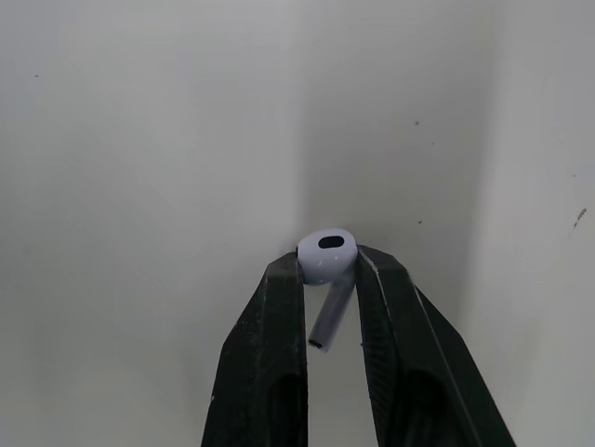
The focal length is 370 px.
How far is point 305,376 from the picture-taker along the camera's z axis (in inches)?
2.41

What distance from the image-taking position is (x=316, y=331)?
0.096 meters

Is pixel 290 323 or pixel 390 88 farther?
pixel 390 88

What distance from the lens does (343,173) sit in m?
0.101

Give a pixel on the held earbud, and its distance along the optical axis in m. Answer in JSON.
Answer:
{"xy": [326, 257], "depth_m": 0.091}

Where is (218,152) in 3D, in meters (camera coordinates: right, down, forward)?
(-0.022, -0.020, 0.098)

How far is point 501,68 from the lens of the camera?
93 mm

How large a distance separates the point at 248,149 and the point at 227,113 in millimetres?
11

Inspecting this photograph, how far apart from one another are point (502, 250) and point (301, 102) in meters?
0.076

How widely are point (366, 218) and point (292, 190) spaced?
23 mm

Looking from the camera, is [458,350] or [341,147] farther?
[341,147]

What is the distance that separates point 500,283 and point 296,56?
9.2cm

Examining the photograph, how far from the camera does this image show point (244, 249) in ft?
0.352

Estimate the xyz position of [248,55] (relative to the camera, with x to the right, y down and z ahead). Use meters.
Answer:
(-0.013, -0.044, 0.091)

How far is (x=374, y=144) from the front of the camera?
98 millimetres

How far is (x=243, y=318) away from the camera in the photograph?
0.070 m

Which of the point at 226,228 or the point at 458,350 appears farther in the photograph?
the point at 226,228

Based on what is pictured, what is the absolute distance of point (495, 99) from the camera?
0.095 m
